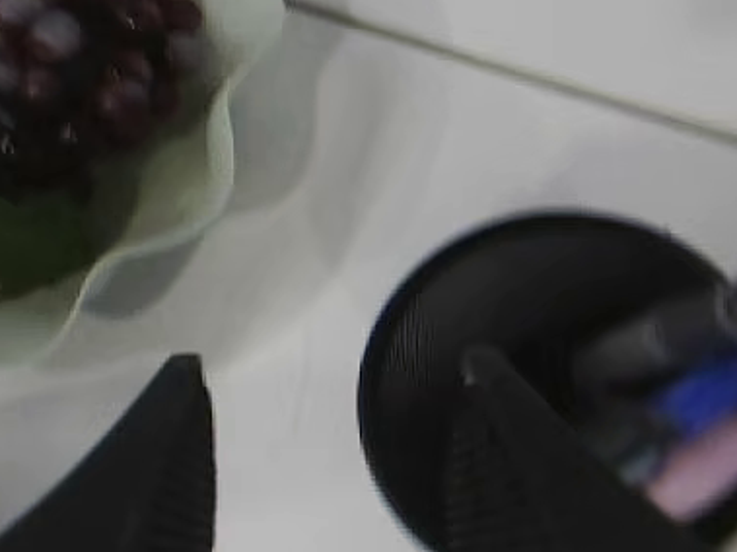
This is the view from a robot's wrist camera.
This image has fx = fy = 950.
A string stretched from the surface at (461, 0) to the surface at (440, 484) would measure 8 in.
Measured in 3D, the distance from the surface at (677, 57) to the surface at (245, 148) is 6 in.
The surface at (677, 57) lies at roughly 12 in from the camera.
The depth of the surface at (67, 138) is 13 in.
The distance from the camera to the surface at (461, 0) comes out to 14 in.
